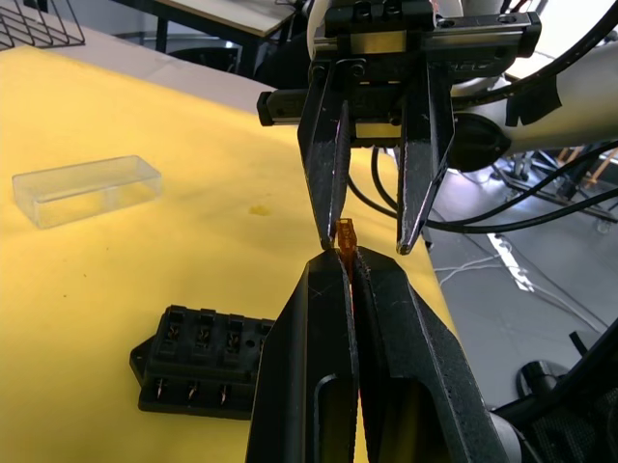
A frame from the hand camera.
**Question:** the depth at pixel (197, 306), in cm? Tell me briefly.
**Answer:** The camera is 23.4 centimeters from pixel (197, 306).

**Question:** Please report the distance between the lens and pixel (164, 318). Use cm. Tell me briefly.
**Answer:** About 18.6 centimeters.

**Question:** Give the depth of pixel (41, 25) relative to the camera. Use cm. Tell me briefly.
**Answer:** I'd say 62.9 centimeters.

**Question:** Depth reading at pixel (84, 264), in cm? Tell me briefly.
**Answer:** Close to 23.2 centimeters.

**Question:** What depth does the camera see pixel (313, 119) at, in cm? Tell me briefly.
**Answer:** 13.2 centimeters from the camera.

